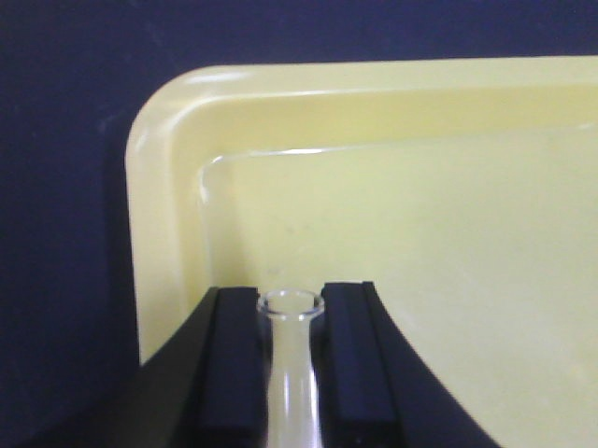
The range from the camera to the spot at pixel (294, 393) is 14.2 centimetres.
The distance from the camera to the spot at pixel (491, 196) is 21.9 centimetres.
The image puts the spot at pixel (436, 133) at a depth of 21.4 centimetres.
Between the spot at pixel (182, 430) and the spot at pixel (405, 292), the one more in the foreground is the spot at pixel (182, 430).
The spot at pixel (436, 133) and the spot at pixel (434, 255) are 5.6 centimetres apart.
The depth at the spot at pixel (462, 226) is 21.1 centimetres.
